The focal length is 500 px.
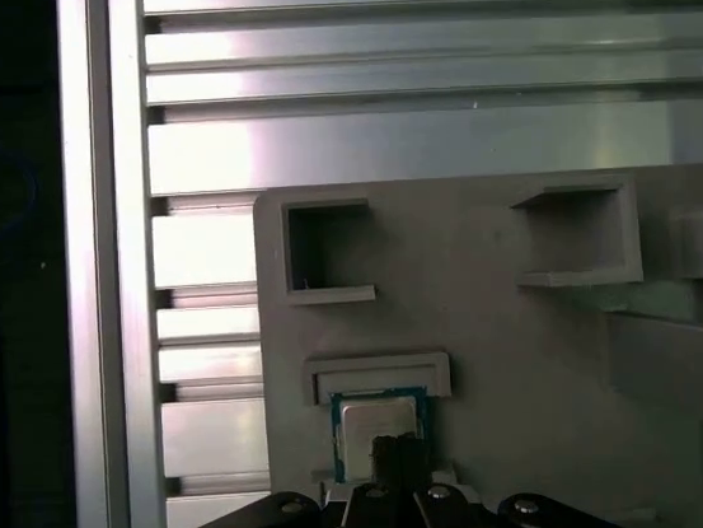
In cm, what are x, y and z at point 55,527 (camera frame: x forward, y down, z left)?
(104.7, 53.8, 60.5)

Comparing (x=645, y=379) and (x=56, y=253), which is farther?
(x=56, y=253)

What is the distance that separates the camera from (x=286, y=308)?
21.0 cm

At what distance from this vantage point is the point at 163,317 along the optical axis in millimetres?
218

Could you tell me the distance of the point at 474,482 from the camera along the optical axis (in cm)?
20.8

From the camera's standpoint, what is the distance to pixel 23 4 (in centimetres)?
102.8

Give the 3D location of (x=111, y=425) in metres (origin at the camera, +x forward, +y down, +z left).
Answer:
(0.217, 0.069, 0.102)

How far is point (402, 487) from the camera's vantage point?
12.0 centimetres

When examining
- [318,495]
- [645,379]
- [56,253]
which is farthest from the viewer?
[56,253]

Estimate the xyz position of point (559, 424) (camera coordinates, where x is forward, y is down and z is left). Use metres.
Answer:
(0.208, 0.067, -0.088)

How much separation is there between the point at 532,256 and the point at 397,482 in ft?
0.40

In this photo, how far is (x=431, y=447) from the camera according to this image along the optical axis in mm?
206

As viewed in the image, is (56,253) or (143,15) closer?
(143,15)

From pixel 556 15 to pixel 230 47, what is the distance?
146 mm

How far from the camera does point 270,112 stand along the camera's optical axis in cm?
22.0

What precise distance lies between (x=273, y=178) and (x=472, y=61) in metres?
0.10

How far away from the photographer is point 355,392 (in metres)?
0.20

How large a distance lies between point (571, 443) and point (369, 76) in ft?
0.59

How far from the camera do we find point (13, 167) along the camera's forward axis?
3.493 feet

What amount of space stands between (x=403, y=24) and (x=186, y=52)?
96 mm

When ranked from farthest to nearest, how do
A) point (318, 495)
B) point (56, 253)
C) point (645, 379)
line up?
point (56, 253) → point (318, 495) → point (645, 379)

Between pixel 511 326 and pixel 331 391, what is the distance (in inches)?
3.13

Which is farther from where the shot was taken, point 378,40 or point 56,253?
point 56,253
